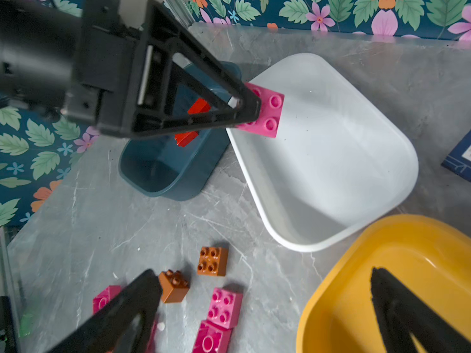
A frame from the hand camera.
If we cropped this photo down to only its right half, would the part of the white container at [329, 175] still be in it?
yes
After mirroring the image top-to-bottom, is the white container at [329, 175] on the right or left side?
right
